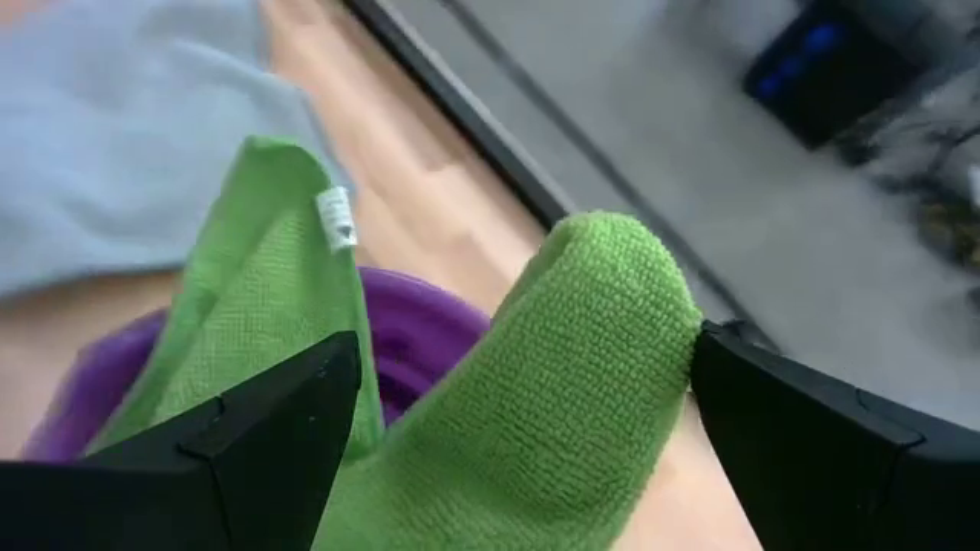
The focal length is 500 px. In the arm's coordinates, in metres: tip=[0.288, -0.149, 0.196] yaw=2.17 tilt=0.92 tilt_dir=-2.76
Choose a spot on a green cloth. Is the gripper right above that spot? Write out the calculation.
Green cloth: pixel (590, 331)
Where the gripper would land: (534, 357)
Gap right in the picture ≈ 0.007 m
Gap up in the picture ≈ 0.001 m
Picture right, in the arm's axes = (cos(yaw), sin(yaw)) = (cos(2.17), sin(2.17)) = (-0.564, 0.826)
Picture up, in the arm's axes = (-sin(yaw), cos(yaw)) = (-0.826, -0.564)
Move = gap right · picture right + gap up · picture up = 0.007 · (-0.564, 0.826) + 0.001 · (-0.826, -0.564) = (-0.005, 0.005) m
New position = tip + move = (0.288, -0.149) + (-0.005, 0.005) = (0.283, -0.144) m
Distance to move = √((-0.005)² + 0.005²) = 0.007 m
Lined up (within 0.02 m)? 0.007 < 0.02, so yes
